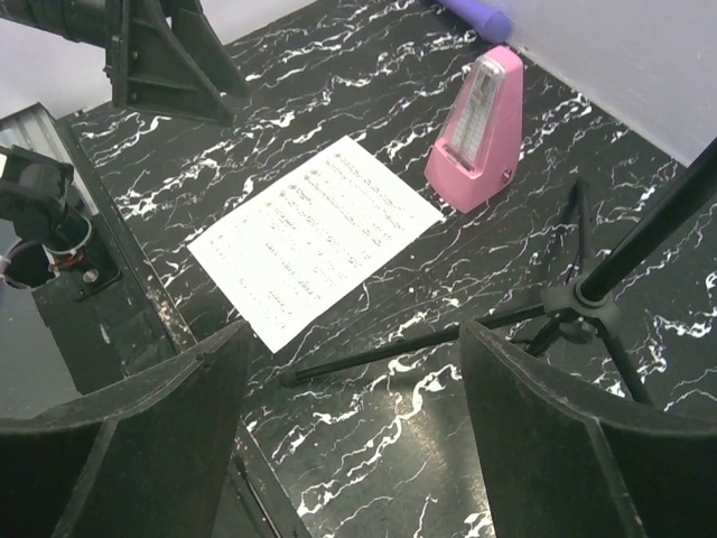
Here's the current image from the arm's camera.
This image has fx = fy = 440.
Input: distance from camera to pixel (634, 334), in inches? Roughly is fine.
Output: 21
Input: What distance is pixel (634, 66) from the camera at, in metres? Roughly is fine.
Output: 0.63
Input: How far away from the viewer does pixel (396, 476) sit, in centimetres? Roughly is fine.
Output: 47
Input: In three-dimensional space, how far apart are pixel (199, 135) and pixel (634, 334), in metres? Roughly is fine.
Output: 0.69
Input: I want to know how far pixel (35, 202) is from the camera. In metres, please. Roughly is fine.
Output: 0.50
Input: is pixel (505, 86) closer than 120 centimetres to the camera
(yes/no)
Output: yes
